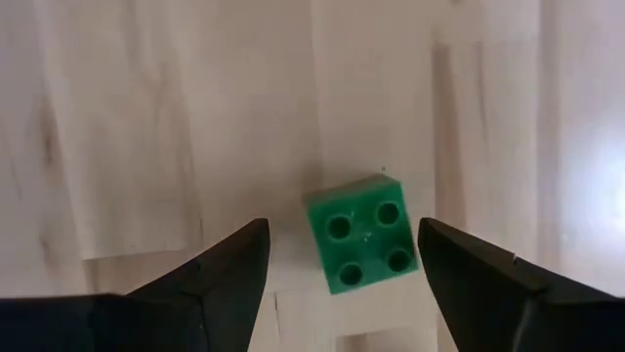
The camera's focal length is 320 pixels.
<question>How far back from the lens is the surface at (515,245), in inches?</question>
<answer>5 in, roughly.</answer>
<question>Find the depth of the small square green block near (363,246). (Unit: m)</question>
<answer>Close to 0.10 m.</answer>
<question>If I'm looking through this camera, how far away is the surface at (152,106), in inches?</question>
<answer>That's 4 in.</answer>
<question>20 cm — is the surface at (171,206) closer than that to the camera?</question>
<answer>Yes.</answer>
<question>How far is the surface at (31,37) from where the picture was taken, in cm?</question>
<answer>10 cm, roughly.</answer>
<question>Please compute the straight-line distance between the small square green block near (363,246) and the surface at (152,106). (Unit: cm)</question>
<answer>Just about 9 cm.</answer>
